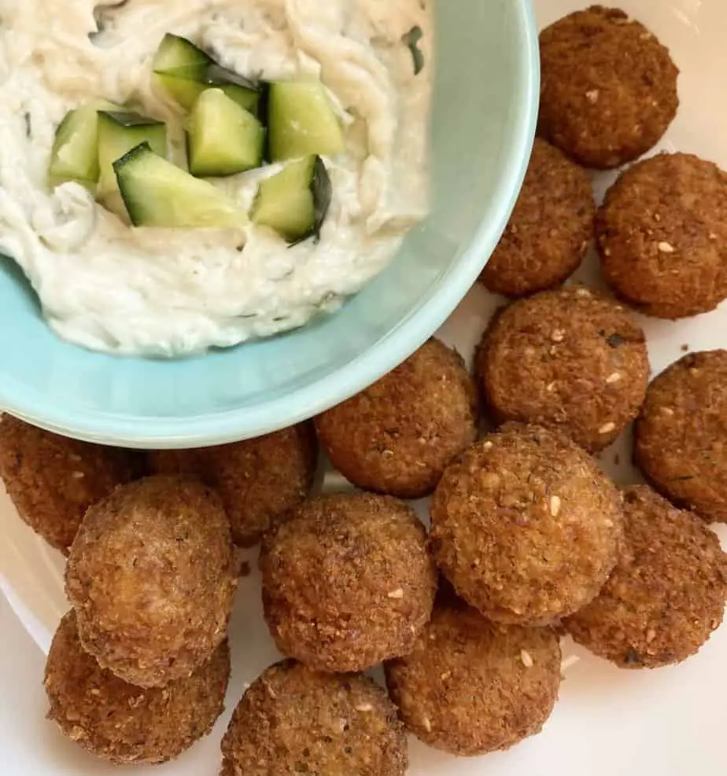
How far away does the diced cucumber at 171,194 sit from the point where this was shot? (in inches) Roughly 11.5 in.
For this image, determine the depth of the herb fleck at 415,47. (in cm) Roughly 30.2 cm.
